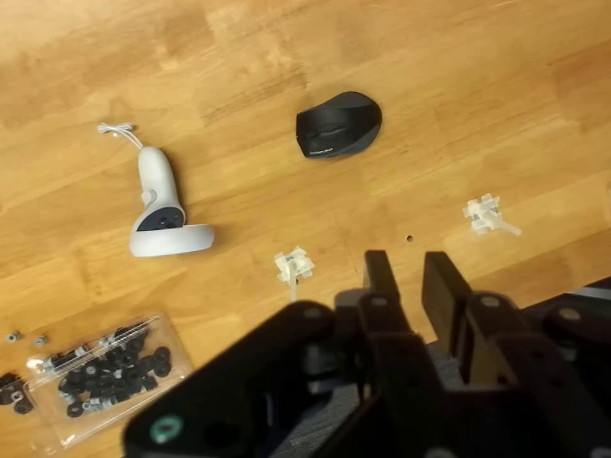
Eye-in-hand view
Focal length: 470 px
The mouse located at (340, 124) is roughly 0.068 metres across.
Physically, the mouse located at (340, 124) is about 0.105 metres in length.
